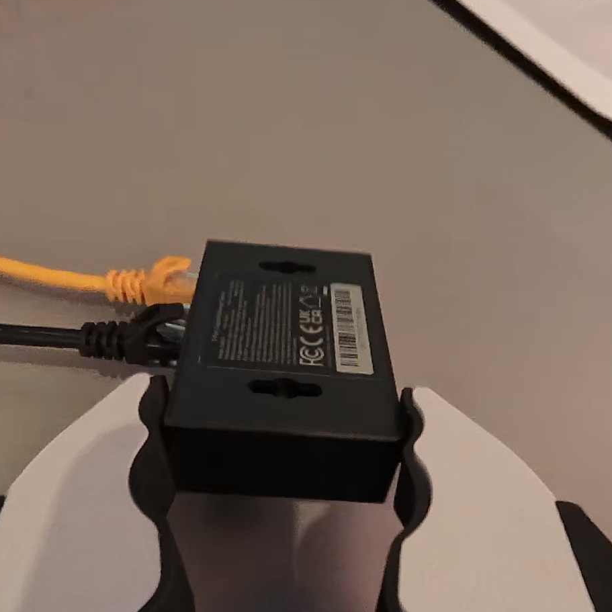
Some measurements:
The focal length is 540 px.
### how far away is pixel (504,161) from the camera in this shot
Somewhere near 25.8 centimetres.

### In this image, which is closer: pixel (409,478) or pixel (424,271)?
pixel (409,478)

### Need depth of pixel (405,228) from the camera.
About 22.7 centimetres.

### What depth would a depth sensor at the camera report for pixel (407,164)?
I'd estimate 24.7 centimetres.

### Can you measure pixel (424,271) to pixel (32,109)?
That's roughly 16.2 centimetres.

